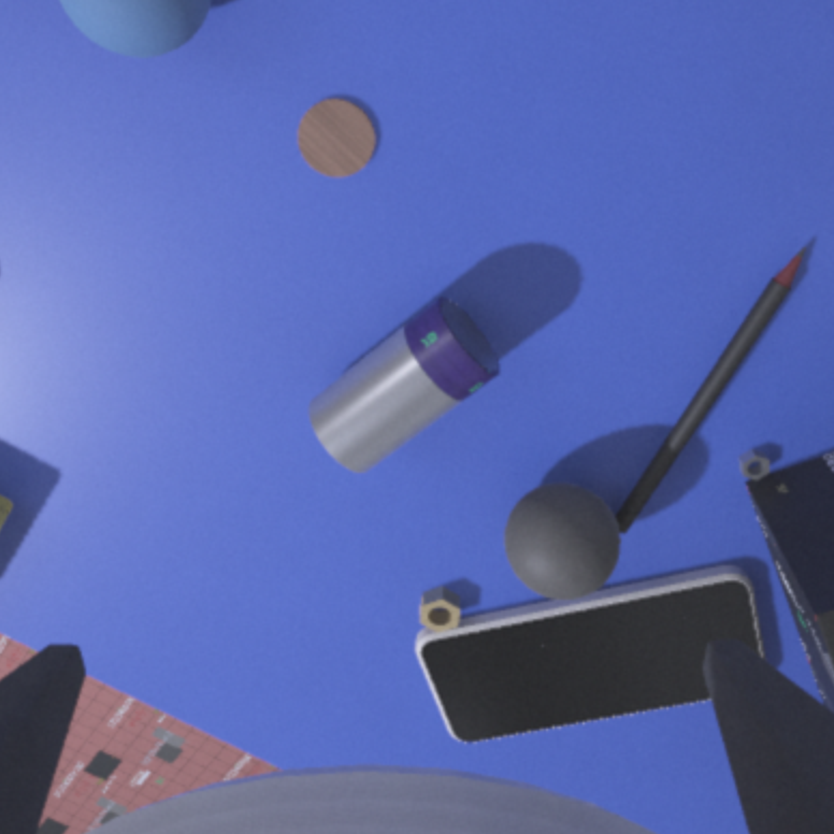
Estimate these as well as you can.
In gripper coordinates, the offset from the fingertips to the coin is 2.2 centimetres left, 3.9 centimetres up and 18.0 centimetres forward.
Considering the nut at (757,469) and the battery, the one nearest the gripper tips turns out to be the battery.
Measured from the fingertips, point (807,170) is 22.1 centimetres away.
